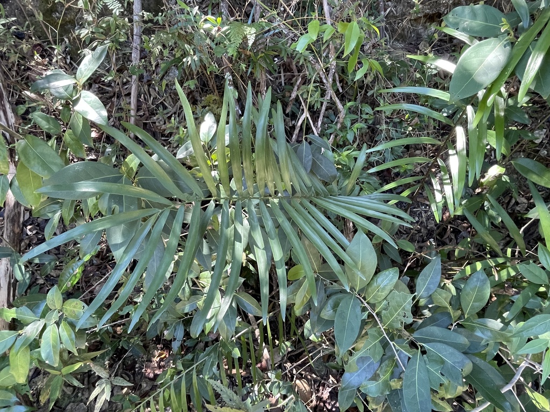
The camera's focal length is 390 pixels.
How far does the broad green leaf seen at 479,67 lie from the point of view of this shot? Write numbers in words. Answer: twenty-one inches
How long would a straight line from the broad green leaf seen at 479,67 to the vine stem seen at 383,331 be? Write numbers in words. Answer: sixteen inches
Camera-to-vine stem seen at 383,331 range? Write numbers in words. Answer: twenty-three inches
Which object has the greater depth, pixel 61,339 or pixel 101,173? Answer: pixel 61,339
